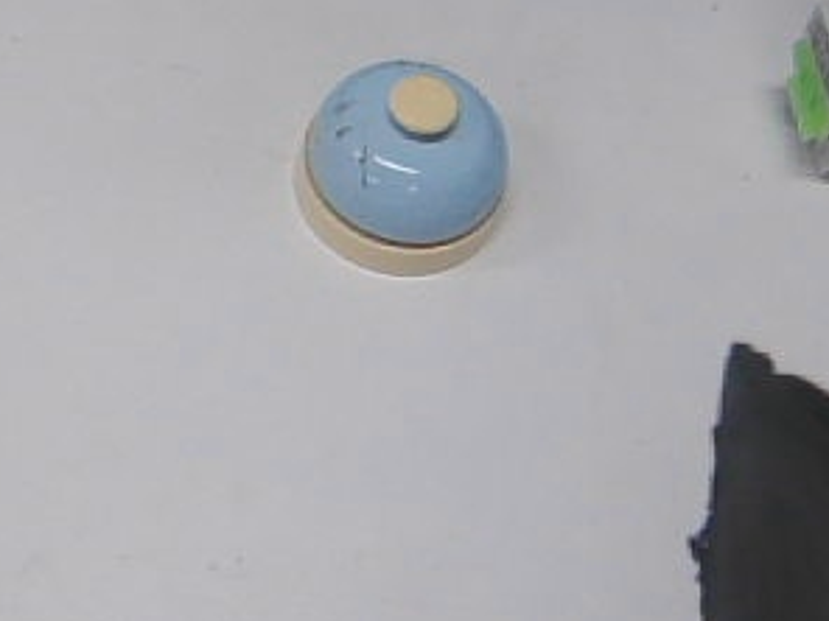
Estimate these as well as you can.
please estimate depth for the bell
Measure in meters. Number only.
0.383
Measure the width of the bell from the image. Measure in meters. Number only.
0.059
